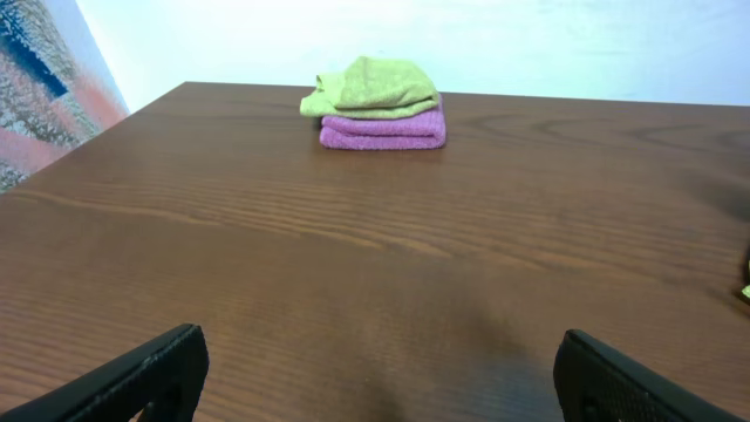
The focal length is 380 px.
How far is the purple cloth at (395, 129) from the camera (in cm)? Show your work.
Actual size ~ 14.8 cm
Endpoints: (320, 141), (444, 122)
Apparent size = sqrt((444 - 320)**2 + (141 - 122)**2) = 125 px
Depth = focal length * actual size / apparent size = 380 * 14.8 / 125 = 45.0 cm
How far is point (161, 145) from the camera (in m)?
0.501
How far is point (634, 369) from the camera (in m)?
0.071
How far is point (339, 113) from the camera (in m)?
0.453
